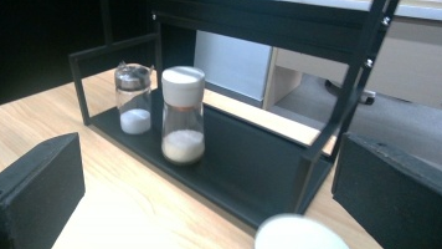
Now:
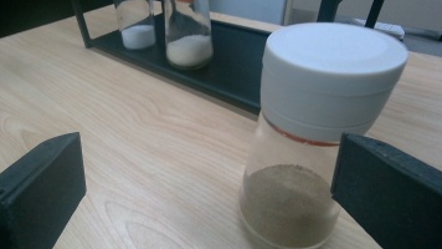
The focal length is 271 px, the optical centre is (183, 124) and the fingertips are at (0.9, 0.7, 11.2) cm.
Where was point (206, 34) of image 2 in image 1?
[199, 136]
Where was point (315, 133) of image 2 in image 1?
out of view
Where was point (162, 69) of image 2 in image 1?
[156, 162]
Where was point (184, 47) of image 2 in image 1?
[179, 147]
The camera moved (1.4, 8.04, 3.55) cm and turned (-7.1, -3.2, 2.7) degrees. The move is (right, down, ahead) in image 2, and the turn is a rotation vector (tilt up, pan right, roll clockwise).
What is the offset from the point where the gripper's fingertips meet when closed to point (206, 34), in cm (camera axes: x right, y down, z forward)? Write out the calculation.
In image 1: (199, 136)
Lens distortion: small
Corrected for the turn = (199, 136) rotated by (7.1, 3.2, -2.7) degrees = (214, 101)
Parallax in y = 101 − 34 = 67 px
Pixels from centre = 101 − 124 = -23 px
Depth = (focal length × move down − pixels from centre × move ahead) ÷ parallax = (271 × 8.04 − (-23) × 3.55) ÷ 67 = (2178.84 − (-81.65)) ÷ 67 = 2260.49 ÷ 67 = 33.7 cm
Right of the camera = (x − centre x) × depth ÷ focal length = (206 − 183) × 33.7 ÷ 271 = 2.9 cm
Down from the camera = (y − centre y) × depth ÷ focal length = (34 − 124) × 33.7 ÷ 271 = -11.2 cm
From the fingertips = (right, down, depth) − fingertips = (2.9, -11.2, 33.7) − (0.9, 0.7, 11.2) = (2.0, -11.9, 22.5) cm
Between the fingers? no
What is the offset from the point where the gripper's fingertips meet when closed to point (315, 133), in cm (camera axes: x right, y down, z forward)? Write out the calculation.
In image 1: out of view, so can't triangulate
Estimated depth ≈ 11.7 cm
Right of the camera = (x − centre x) × depth ÷ focal length = (315 − 183) × 11.7 ÷ 271 = 5.7 cm
Down from the camera = (y − centre y) × depth ÷ focal length = (133 − 124) × 11.7 ÷ 271 = 0.4 cm
From the fingertips = (right, down, depth) − fingertips = (5.7, 0.4, 11.7) − (0.9, 0.7, 11.2) = (4.8, -0.3, 0.5) cm
Between the fingers? maybe
